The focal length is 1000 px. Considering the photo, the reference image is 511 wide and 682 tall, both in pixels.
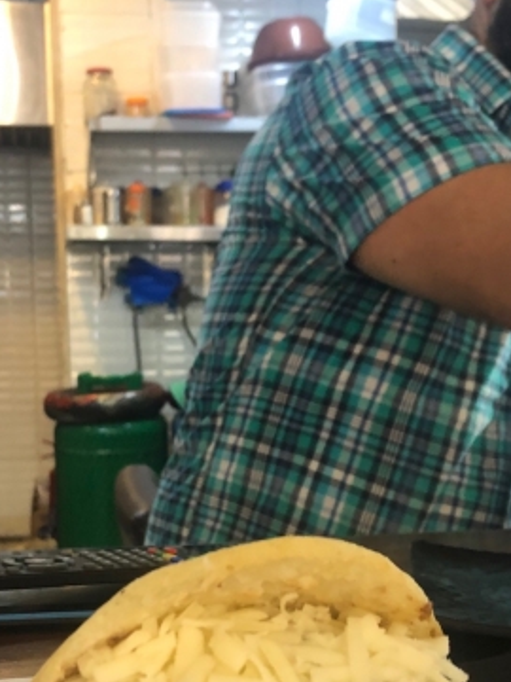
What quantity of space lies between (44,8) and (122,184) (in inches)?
30.5

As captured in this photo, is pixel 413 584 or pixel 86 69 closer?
pixel 413 584

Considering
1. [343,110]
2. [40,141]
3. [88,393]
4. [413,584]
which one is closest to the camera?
[413,584]

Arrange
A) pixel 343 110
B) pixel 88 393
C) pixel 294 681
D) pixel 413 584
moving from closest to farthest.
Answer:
pixel 294 681 → pixel 413 584 → pixel 343 110 → pixel 88 393

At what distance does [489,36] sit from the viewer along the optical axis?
4.90 feet

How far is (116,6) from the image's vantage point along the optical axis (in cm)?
382

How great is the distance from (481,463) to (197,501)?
37 cm

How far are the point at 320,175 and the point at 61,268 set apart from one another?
2871mm

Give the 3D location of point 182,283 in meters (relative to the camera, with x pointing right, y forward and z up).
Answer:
(-0.28, 3.92, 0.22)

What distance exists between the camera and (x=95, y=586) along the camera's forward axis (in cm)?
91

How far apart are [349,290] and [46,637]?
0.61 metres

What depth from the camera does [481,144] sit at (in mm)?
1072

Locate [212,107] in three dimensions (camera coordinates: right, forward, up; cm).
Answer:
(-16, 372, 85)

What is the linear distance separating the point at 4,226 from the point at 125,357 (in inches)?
45.4

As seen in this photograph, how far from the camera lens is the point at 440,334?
49.3 inches

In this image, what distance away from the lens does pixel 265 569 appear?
0.54 metres

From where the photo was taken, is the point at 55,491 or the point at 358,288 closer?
the point at 358,288

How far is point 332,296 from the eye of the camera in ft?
4.19

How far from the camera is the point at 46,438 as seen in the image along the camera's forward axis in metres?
4.60

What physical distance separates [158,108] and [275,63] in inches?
20.2

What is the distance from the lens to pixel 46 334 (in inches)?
185

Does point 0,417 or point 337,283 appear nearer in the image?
point 337,283

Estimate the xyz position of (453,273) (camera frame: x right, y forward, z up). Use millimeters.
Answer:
(205, 1054, 69)
